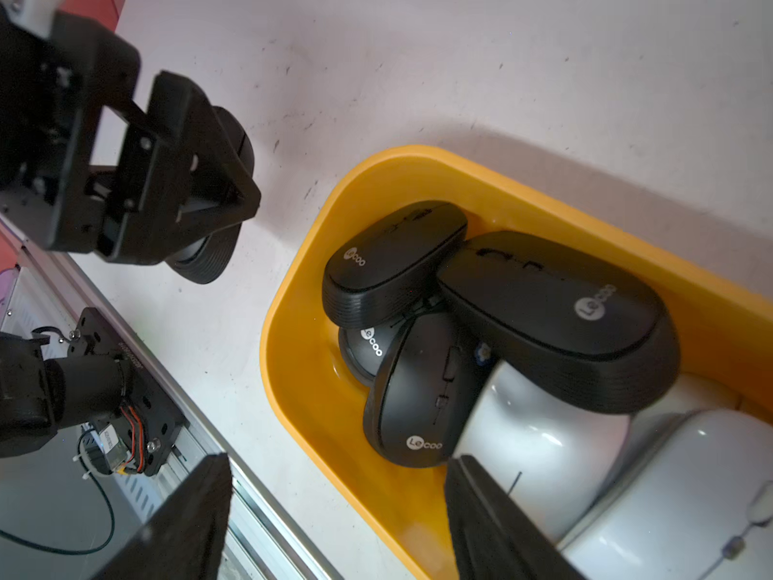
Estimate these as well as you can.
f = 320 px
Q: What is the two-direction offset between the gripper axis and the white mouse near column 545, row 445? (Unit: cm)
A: It's 9.0cm to the right and 3.7cm down in the gripper's frame.
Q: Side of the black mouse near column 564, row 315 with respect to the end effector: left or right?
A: Right for the black mouse near column 564, row 315.
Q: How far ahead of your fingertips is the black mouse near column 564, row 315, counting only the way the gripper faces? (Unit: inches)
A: About 2.0in, forward only.
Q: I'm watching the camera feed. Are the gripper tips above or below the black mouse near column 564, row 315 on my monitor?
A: The gripper tips appear below the black mouse near column 564, row 315 in the image.
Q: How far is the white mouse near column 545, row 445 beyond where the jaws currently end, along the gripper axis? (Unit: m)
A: It's 0.041m.
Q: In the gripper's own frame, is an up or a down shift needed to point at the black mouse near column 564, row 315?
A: Move the gripper up.
